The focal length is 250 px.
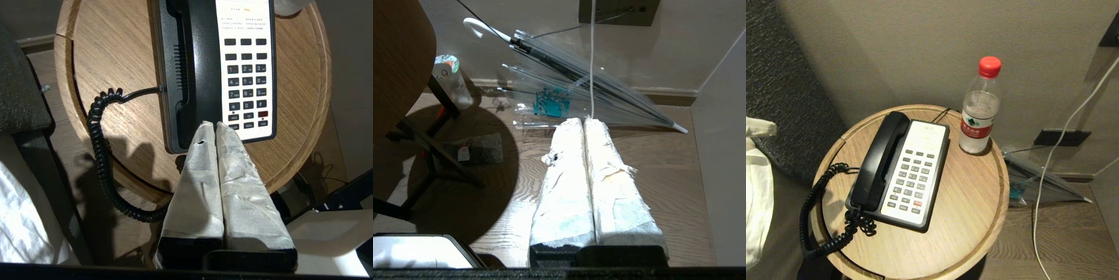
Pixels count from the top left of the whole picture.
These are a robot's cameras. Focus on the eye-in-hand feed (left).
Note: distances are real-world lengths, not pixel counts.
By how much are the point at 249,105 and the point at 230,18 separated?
0.110 m

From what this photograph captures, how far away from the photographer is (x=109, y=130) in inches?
12.61

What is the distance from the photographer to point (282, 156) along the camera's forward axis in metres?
0.389

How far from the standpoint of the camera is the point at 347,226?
0.388 meters

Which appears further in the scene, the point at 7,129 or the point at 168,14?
the point at 7,129

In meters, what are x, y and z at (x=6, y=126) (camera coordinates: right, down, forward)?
(-0.271, -0.020, 0.386)

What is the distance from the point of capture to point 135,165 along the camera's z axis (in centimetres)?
33.1

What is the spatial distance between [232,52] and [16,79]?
0.453 meters

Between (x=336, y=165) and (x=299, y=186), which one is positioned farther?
(x=336, y=165)

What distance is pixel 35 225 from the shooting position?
320mm

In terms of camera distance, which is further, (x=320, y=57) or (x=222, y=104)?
(x=320, y=57)

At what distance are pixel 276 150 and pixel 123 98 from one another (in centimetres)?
23.6

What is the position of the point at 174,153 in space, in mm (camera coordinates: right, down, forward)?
(-15, 17, 319)

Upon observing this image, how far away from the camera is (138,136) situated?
33.1 centimetres

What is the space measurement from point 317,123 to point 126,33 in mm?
318

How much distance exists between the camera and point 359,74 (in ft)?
3.256

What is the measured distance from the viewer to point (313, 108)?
0.404m

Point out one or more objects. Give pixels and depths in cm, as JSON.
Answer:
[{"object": "black phone handset", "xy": [202, 58], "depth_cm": 29.1}]
